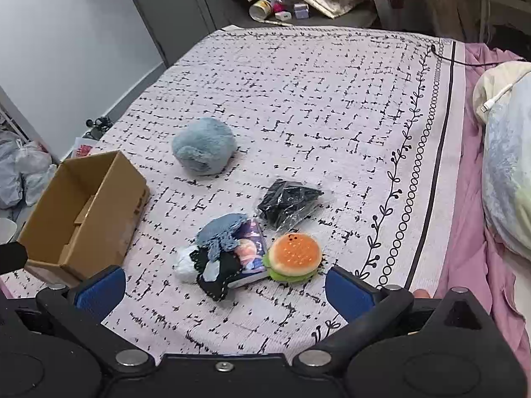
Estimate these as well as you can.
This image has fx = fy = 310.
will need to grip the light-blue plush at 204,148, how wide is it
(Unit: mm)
about 90 mm
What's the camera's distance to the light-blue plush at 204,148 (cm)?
about 43.6 cm
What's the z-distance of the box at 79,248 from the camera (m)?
about 0.363 m
